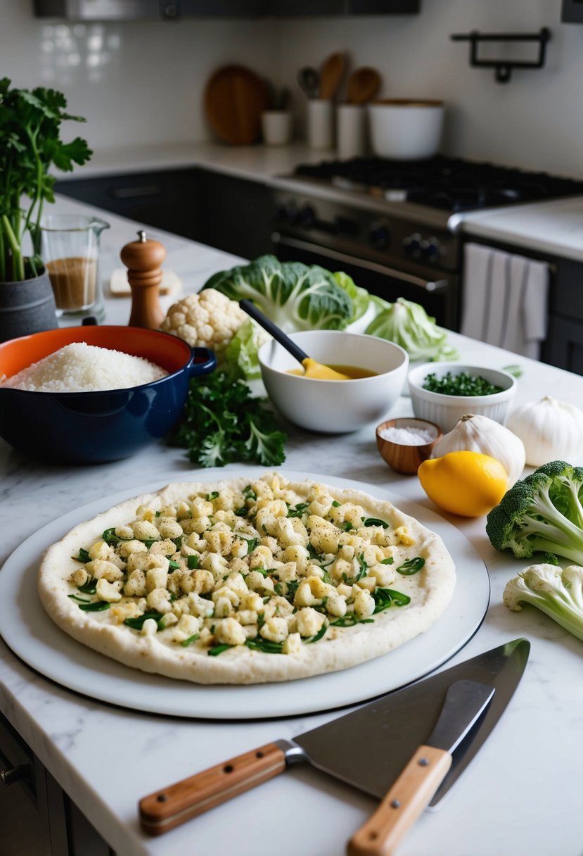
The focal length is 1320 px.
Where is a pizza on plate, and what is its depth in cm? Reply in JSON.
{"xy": [246, 578], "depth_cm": 106.7}
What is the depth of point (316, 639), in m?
1.013
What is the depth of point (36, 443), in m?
1.275
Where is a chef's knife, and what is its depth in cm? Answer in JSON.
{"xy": [358, 741], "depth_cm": 94.0}
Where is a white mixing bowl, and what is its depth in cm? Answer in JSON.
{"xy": [334, 393], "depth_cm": 131.5}
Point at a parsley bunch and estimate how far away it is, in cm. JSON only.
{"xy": [227, 424], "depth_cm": 133.1}
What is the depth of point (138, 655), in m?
0.995
